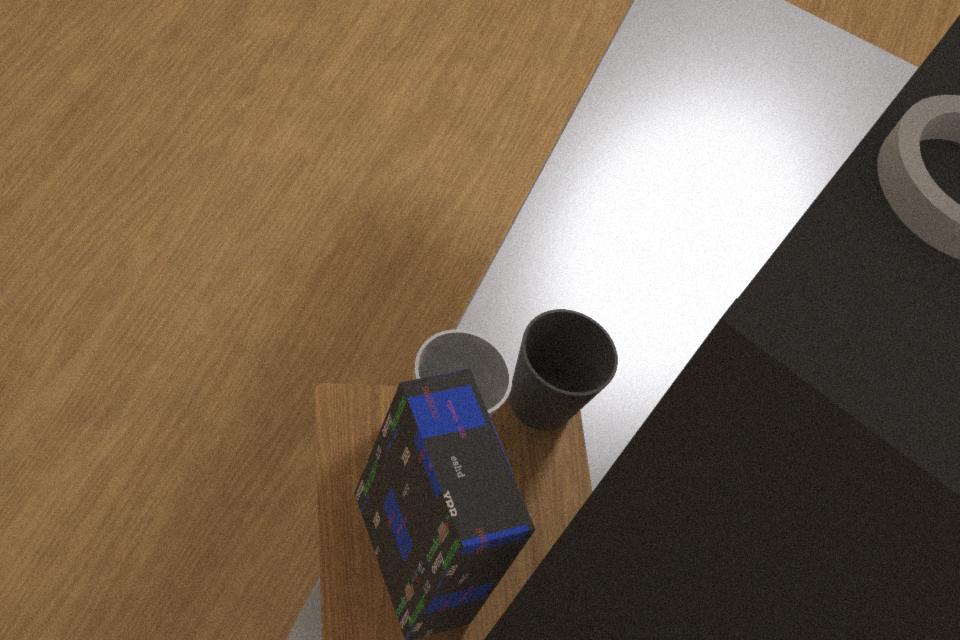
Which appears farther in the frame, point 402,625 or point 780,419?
point 402,625

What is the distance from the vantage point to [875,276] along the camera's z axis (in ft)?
2.448

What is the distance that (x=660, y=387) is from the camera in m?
1.394

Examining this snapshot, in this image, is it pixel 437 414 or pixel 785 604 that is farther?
pixel 437 414

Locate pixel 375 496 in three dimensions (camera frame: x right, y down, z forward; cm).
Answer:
(-8.9, 15.0, 119.0)

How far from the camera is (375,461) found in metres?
1.173

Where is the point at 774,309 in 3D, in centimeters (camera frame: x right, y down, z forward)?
(15.1, -0.5, 71.6)

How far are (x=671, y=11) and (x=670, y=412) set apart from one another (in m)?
1.025

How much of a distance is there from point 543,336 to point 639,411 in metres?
0.135

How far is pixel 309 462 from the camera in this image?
204.4 centimetres

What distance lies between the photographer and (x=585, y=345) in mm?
1317

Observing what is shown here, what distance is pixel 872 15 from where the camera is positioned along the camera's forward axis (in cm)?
291.9

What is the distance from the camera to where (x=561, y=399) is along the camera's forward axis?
1258 millimetres

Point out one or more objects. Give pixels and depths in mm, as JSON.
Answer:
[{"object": "box", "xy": [441, 504], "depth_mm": 1045}]

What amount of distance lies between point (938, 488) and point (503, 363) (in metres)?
0.598

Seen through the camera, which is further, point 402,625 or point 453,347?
point 453,347

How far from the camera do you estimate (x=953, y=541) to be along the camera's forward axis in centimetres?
70.4

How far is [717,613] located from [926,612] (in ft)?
0.504
